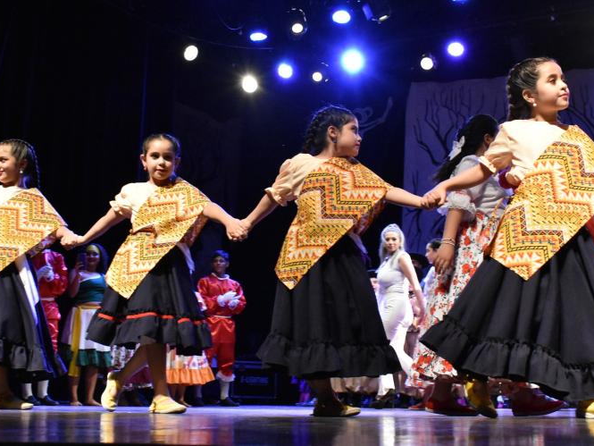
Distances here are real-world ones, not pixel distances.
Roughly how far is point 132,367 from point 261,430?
187cm

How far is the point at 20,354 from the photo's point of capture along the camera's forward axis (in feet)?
15.4

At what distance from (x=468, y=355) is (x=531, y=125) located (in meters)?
0.98

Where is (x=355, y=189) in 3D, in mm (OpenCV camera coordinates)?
(267, -150, 3869)

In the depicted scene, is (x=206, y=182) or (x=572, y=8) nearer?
(x=572, y=8)

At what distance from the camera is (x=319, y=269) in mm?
3741

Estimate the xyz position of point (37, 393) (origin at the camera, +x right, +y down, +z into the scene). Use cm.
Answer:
(-234, 154, 776)

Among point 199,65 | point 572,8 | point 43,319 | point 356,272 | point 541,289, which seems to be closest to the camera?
point 541,289

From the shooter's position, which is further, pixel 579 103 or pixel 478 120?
pixel 579 103

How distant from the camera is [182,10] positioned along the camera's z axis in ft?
30.5

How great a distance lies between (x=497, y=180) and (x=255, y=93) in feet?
22.4

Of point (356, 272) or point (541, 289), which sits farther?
point (356, 272)

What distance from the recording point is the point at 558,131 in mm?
3437

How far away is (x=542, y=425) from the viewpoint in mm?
2720

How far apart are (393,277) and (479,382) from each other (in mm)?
4351

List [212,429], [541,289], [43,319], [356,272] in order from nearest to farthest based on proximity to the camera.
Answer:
[212,429]
[541,289]
[356,272]
[43,319]

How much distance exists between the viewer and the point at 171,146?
4502mm

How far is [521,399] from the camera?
3.66 meters

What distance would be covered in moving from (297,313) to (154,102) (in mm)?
6316

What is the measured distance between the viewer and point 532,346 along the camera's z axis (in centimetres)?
313

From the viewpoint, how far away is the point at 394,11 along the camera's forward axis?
30.4 feet

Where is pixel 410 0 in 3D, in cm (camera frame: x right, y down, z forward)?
(122, -239, 916)

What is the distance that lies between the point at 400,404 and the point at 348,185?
16.6ft
